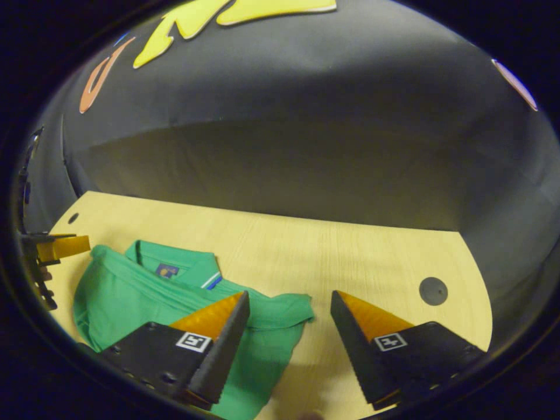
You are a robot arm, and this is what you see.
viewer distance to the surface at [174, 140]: 0.220 m
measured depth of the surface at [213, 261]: 0.222 m
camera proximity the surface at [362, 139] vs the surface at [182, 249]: the surface at [362, 139]
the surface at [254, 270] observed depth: 0.218 m
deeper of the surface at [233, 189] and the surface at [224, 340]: the surface at [233, 189]
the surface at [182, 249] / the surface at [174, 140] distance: 0.176 m
